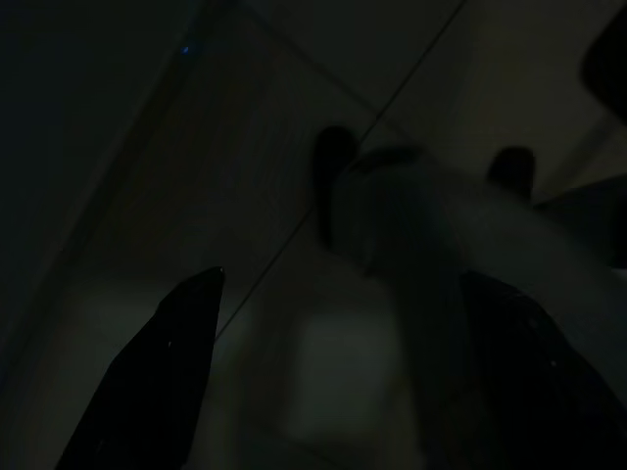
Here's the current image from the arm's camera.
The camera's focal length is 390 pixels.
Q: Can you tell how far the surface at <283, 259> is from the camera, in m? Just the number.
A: 0.61
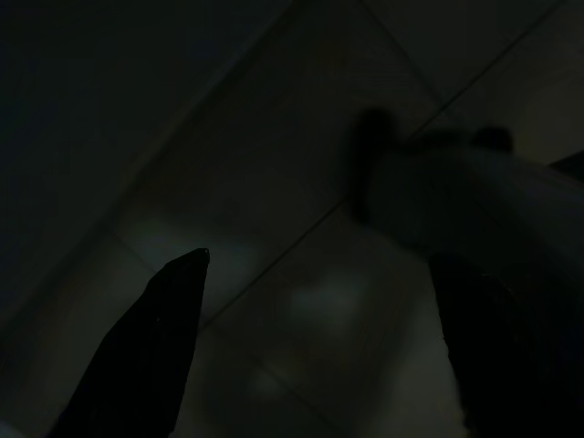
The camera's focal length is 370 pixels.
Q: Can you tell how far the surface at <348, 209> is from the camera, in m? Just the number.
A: 0.59
